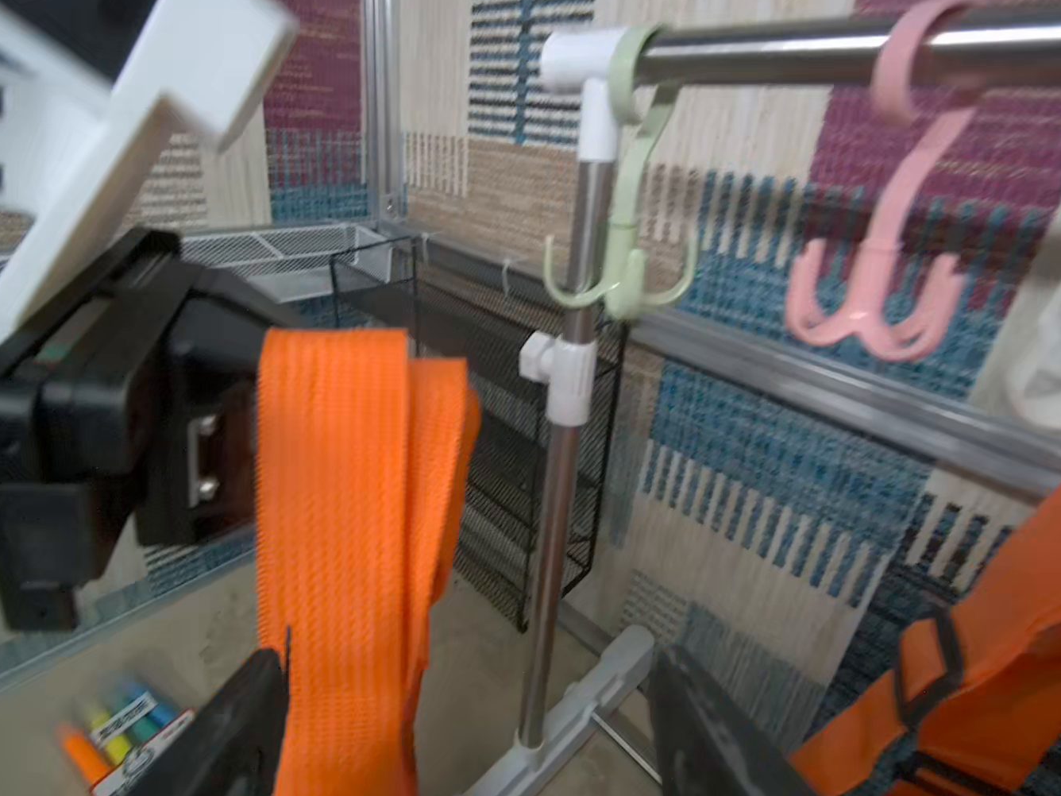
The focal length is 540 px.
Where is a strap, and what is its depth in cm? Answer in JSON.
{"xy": [359, 491], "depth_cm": 13.2}
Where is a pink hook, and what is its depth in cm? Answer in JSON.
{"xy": [877, 249], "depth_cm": 20.5}
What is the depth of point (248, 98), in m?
0.111
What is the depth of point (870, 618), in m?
0.455
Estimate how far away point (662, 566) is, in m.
0.597
